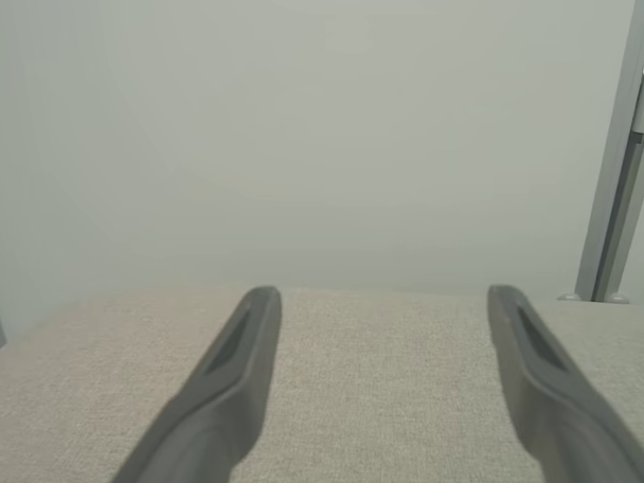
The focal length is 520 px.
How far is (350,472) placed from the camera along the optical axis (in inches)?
11.13

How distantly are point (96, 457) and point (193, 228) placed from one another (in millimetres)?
515

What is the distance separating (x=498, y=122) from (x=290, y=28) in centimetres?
29.5

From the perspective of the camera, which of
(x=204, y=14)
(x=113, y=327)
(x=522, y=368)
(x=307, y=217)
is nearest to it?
(x=522, y=368)

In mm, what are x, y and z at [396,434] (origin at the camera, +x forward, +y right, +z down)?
(307, 44, 114)

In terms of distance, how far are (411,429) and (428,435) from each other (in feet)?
0.036

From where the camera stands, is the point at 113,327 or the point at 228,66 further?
the point at 228,66

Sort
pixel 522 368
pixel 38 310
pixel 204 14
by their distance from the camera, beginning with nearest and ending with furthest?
pixel 522 368, pixel 204 14, pixel 38 310

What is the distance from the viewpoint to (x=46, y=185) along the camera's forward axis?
80.7cm

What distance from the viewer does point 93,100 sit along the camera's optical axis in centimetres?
73.8

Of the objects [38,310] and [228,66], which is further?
[38,310]

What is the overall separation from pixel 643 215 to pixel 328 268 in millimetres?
462

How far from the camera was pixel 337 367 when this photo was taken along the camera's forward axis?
0.375 m

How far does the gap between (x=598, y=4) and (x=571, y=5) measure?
3.4cm

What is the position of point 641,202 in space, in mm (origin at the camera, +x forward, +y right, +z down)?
(679, 447, -54)

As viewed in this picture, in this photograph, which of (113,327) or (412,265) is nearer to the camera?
(113,327)

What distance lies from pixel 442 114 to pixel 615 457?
0.654 meters

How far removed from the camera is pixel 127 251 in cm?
83.6

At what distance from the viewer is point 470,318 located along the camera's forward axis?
1.424 feet

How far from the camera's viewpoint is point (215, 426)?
0.256ft

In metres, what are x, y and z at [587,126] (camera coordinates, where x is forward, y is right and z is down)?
(0.652, 0.353, -0.153)

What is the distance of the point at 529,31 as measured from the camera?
24.26 inches

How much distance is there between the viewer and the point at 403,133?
0.692 m
